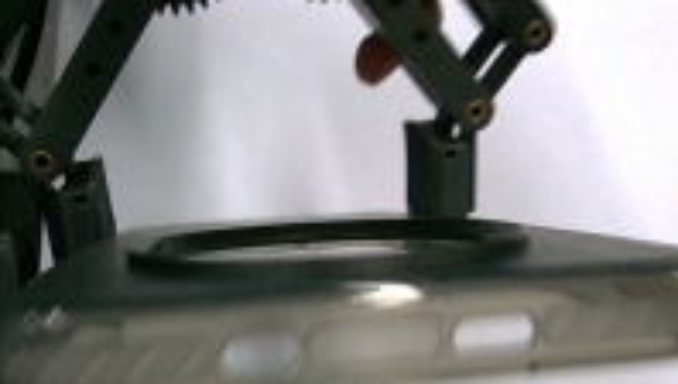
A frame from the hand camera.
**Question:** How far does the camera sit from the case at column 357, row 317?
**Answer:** Approx. 2.9 inches

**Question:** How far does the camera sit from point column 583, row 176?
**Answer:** Approx. 12.8 inches

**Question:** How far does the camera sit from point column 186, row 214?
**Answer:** Approx. 11.2 inches

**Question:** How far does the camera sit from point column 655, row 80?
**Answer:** Approx. 14.5 inches

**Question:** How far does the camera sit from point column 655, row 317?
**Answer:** Approx. 3.2 inches

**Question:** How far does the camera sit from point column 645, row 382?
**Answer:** Approx. 10.6 inches

